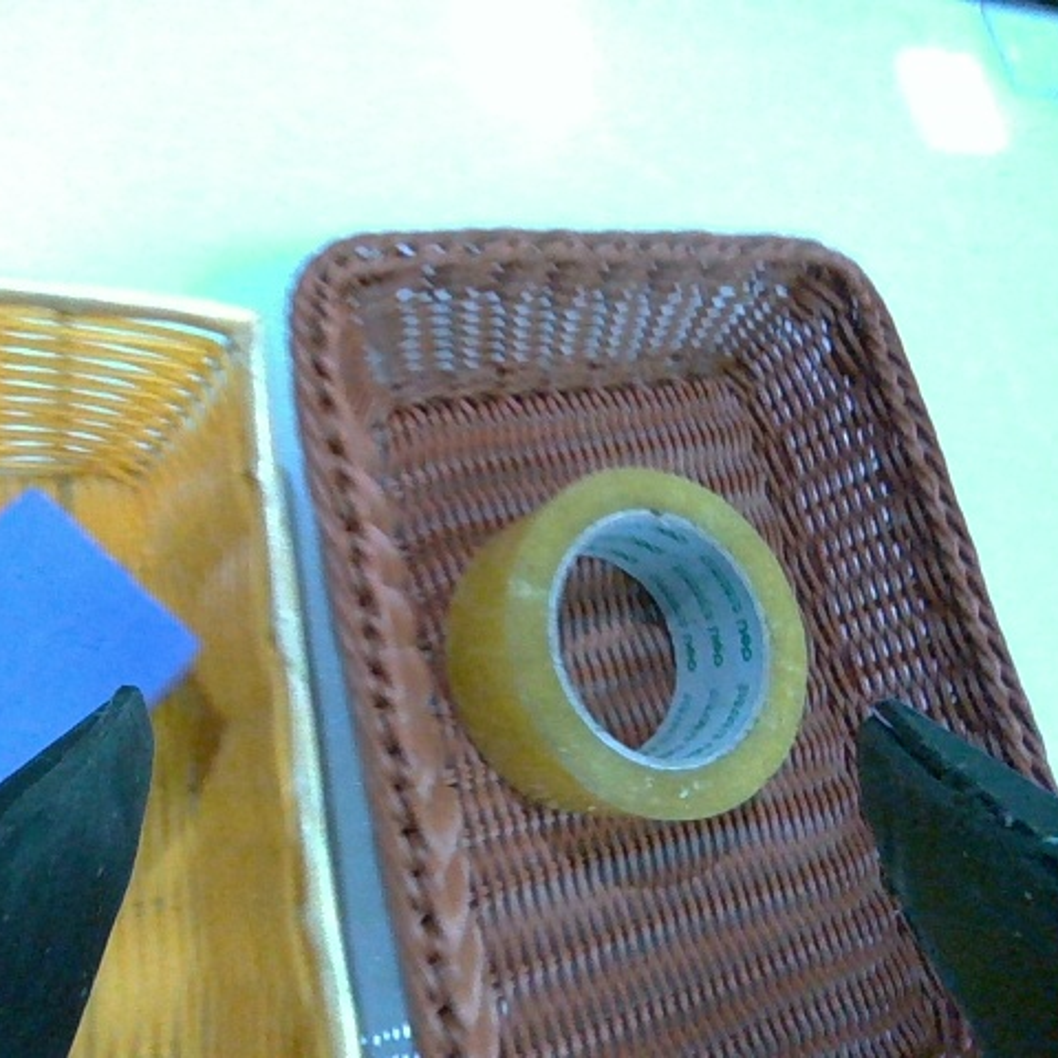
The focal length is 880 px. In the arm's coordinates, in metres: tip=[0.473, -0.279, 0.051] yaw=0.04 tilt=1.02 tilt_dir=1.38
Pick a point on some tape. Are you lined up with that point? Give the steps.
Tape: at (631, 640)
Spot straight below the gripper: (211, 865)
Offset right in the image ≈ 0.147 m
Offset up in the image ≈ 0.087 m
Image right, in the arm's axes = (cos(yaw), sin(yaw)) = (cos(0.04), sin(0.04)) = (0.999, 0.040)
Image up, in the arm's axes = (-sin(yaw), cos(yaw)) = (-0.040, 0.999)
Move = offset right × image right + offset up × image up = 0.147 × (0.999, 0.040) + 0.087 × (-0.040, 0.999) = (0.143, 0.093) m
Target = tip + move = (0.473, -0.279) + (0.143, 0.093) = (0.616, -0.186) m
Distance to move = √(0.143² + 0.093²) = 0.171 m
Lined up (within 0.02 m)? 0.171 ≥ 0.02, so no
